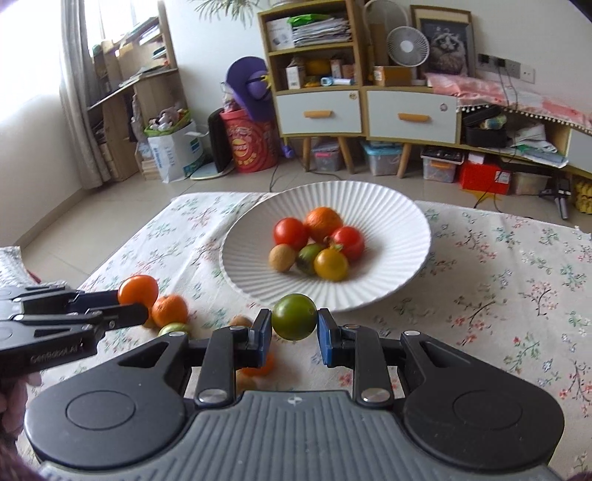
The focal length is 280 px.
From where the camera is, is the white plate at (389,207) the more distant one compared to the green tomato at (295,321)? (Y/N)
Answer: Y
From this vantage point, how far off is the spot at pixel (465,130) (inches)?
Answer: 33.4 in or so.
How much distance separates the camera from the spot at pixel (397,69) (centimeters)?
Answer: 84.3 cm or so.
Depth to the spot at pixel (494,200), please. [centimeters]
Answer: 89.7 cm, roughly.
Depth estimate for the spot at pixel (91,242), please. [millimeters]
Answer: I'd say 1201 mm.
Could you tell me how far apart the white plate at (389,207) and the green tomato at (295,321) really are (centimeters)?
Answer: About 21.2 cm apart.
